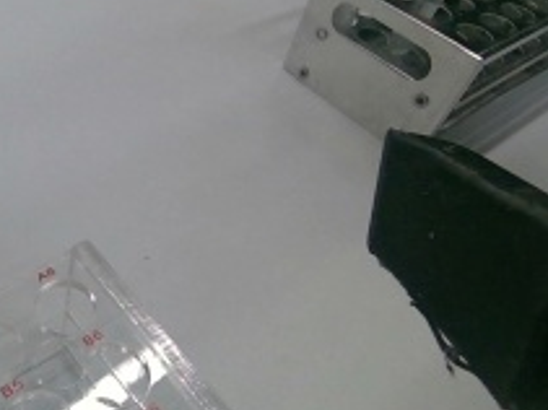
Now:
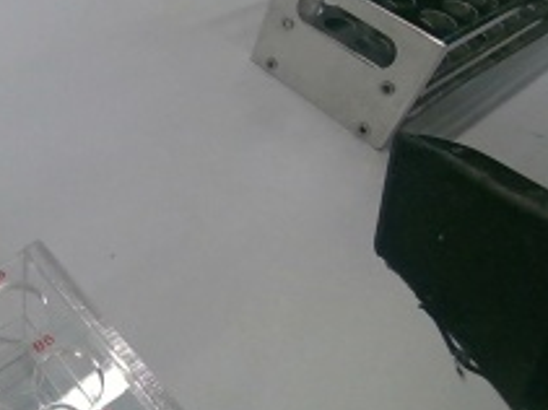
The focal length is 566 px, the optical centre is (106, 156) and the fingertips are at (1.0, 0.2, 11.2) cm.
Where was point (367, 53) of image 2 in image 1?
[401, 64]
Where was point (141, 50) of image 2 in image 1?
[174, 57]
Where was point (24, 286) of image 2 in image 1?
[71, 284]
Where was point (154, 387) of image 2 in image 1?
[198, 384]
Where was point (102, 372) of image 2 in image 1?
[148, 368]
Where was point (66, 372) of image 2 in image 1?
[111, 366]
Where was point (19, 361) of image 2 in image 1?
[59, 356]
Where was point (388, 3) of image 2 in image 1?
[424, 16]
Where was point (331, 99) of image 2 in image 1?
[363, 110]
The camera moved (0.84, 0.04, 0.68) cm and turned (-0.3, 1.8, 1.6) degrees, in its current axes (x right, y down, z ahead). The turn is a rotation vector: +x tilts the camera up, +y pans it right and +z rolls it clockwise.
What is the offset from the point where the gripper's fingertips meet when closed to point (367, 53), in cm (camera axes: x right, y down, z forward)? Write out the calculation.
Match in image 1: (401, 64)
Lens distortion: small
Without the rotation = (401, 64) rotated by (0.3, -1.8, -1.6) degrees = (376, 55)
Disparity in x = 376 - 367 = 9 px, too small to triangulate
Estimated depth ≈ 30.8 cm
Right of the camera = (x - centre x) · depth / focal length = (367 - 106) · 30.8 / 566 = 14.2 cm
Down from the camera = (y - centre y) · depth / focal length = (53 - 156) · 30.8 / 566 = -5.6 cm
From the fingertips = (right, down, depth) - fingertips = (14.2, -5.6, 30.8) - (1.0, 0.2, 11.2) = (13.2, -5.8, 19.6) cm
Would the fingertips close on that exact spot? no
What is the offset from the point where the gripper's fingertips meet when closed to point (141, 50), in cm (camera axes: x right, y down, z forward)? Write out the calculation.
Match in image 1: (174, 57)
Lens distortion: small
Without the rotation = (174, 57) rotated by (0.3, -1.8, -1.6) degrees = (153, 53)
Disparity in x = 153 - 141 = 12 px
Pixels from centre = 153 - 106 = 47 px
Depth = (focal length · move right - pixels from centre · move ahead) / disparity = (566 · 0.84 - 47 · 0.68) / 12 = (475.44 - 31.96) / 12 = 443.48 / 12 = 37.0 cm
Right of the camera = (x - centre x) · depth / focal length = (141 - 106) · 37.0 / 566 = 2.3 cm
Down from the camera = (y - centre y) · depth / focal length = (50 - 156) · 37.0 / 566 = -6.9 cm
From the fingertips = (right, down, depth) - fingertips = (2.3, -6.9, 37.0) - (1.0, 0.2, 11.2) = (1.3, -7.1, 25.8) cm
Would the fingertips close on that exact spot? no
